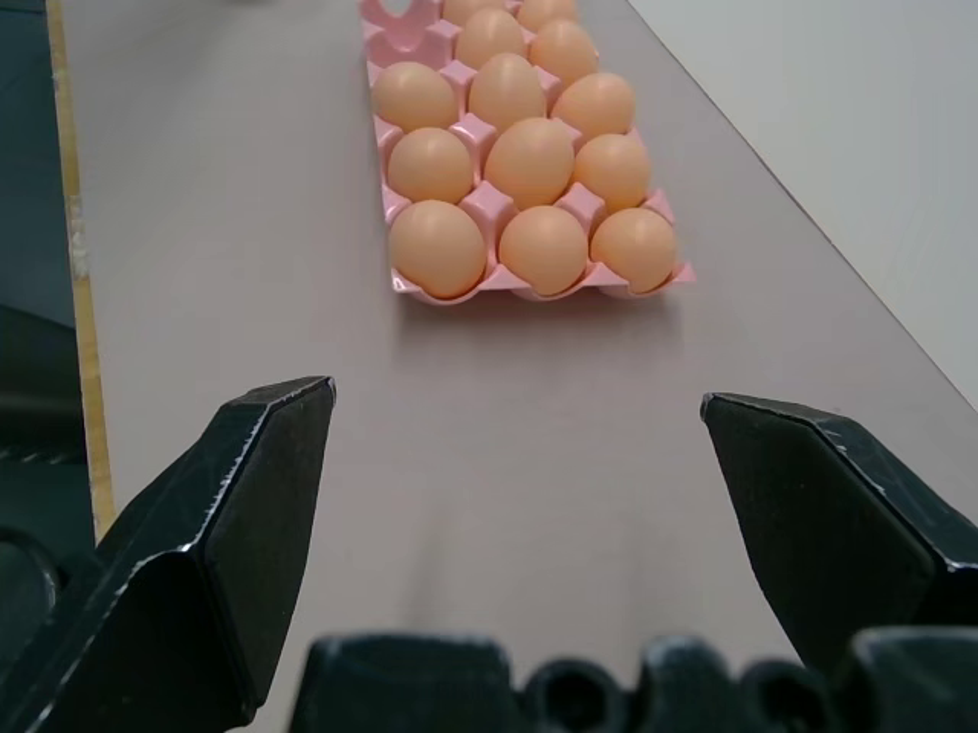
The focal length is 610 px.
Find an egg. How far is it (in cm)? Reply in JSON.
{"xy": [544, 243], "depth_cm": 25.4}
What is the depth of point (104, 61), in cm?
34.2
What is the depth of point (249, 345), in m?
0.250
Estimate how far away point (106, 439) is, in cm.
21.9
